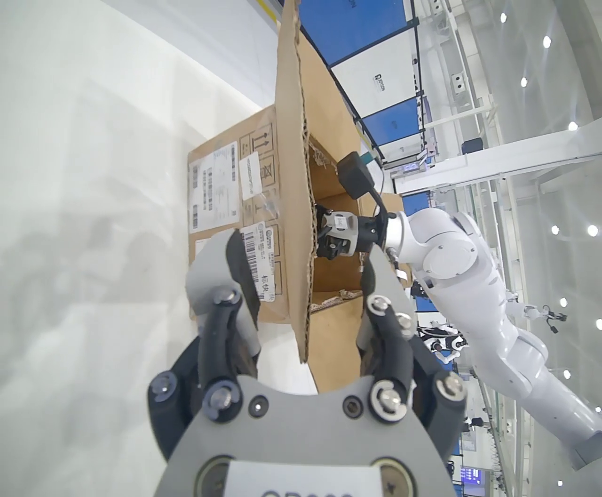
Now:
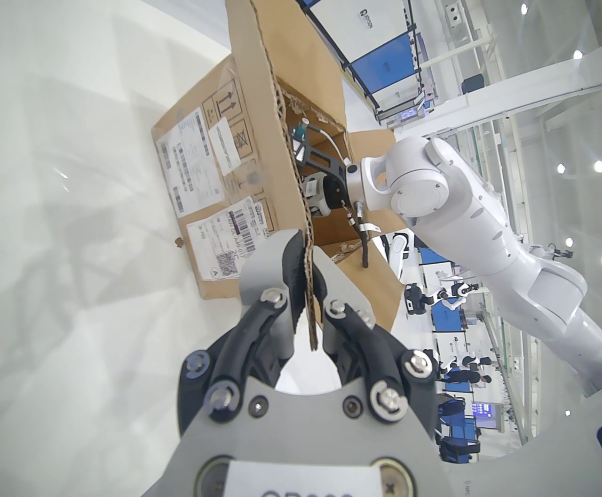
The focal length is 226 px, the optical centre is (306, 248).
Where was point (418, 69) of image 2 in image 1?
[423, 129]
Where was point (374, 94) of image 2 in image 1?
[381, 146]
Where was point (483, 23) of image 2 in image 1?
[485, 92]
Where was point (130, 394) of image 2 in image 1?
[127, 425]
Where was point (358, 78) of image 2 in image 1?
[367, 132]
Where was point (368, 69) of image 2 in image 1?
[377, 125]
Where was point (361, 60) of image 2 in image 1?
[371, 116]
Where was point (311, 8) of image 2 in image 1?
[332, 69]
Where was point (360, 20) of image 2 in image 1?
[374, 83]
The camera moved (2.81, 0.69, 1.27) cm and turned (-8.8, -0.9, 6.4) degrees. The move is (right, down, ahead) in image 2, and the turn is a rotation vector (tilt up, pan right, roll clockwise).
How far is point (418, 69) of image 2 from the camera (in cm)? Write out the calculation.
Same point in image 1: (423, 129)
Lens distortion: too large to triangulate
Depth by eye ≈ 402.9 cm
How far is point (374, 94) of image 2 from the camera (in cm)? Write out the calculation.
Same point in image 1: (381, 146)
Lens distortion: small
With the camera's turn undone = (381, 146) rotated by (8.8, 0.9, -6.4) degrees = (377, 91)
Shift in x = 377 − 374 = 3 px, too small to triangulate
Depth by eye ≈ 475.5 cm
